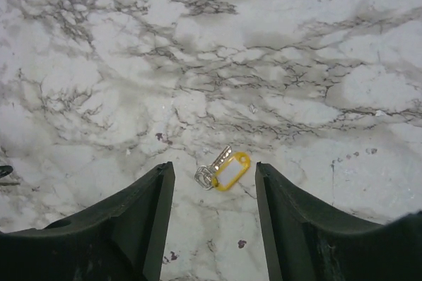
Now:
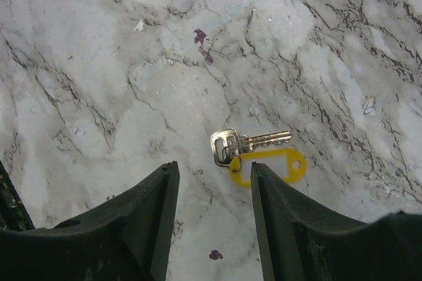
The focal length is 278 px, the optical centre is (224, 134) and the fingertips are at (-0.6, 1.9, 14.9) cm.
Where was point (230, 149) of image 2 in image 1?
[207, 175]
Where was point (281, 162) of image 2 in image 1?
[235, 163]
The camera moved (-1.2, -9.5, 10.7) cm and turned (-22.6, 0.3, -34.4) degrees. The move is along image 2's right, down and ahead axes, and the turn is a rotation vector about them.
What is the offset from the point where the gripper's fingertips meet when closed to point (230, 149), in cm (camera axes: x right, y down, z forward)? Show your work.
Match in image 1: (207, 175)
Lens distortion: small
Corrected for the turn = (207, 175) rotated by (22.6, -0.3, 34.4) degrees = (217, 52)
Disparity in y = 52 − 149 = -97 px
Pixels from centre = 52 − 134 = -82 px
Depth = (focal length × move down − pixels from centre × move ahead) ÷ disparity = (278 × (-9.5) − (-82) × 10.7) ÷ (-97) = (-2641 − (-877.4)) ÷ (-97) = -1763.6 ÷ (-97) = 18.2 cm
Right of the camera = (x − centre x) × depth ÷ focal length = (230 − 224) × 18.2 ÷ 278 = 0.4 cm
Down from the camera = (y − centre y) × depth ÷ focal length = (149 − 134) × 18.2 ÷ 278 = 1.0 cm
From the fingertips = (right, down, depth) − fingertips = (0.4, 1.0, 18.2) − (-0.6, 1.9, 14.9) = (1.0, -0.9, 3.3) cm
Would closing now pinch that exact spot? no
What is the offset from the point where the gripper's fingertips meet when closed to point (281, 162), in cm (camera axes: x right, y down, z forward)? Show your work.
Match in image 1: (235, 163)
Lens distortion: small
Corrected for the turn = (235, 163) rotated by (22.6, -0.3, 34.4) degrees = (248, 59)
Disparity in y = 59 − 162 = -103 px
Pixels from centre = 59 − 134 = -75 px
Depth = (focal length × move down − pixels from centre × move ahead) ÷ disparity = (278 × (-9.5) − (-75) × 10.7) ÷ (-103) = (-2641 − (-802.5)) ÷ (-103) = -1838.5 ÷ (-103) = 17.8 cm
Right of the camera = (x − centre x) × depth ÷ focal length = (281 − 224) × 17.8 ÷ 278 = 3.6 cm
Down from the camera = (y − centre y) × depth ÷ focal length = (162 − 134) × 17.8 ÷ 278 = 1.8 cm
From the fingertips = (right, down, depth) − fingertips = (3.6, 1.8, 17.8) − (-0.6, 1.9, 14.9) = (4.2, -0.1, 2.9) cm
Would closing now pinch that exact spot? no
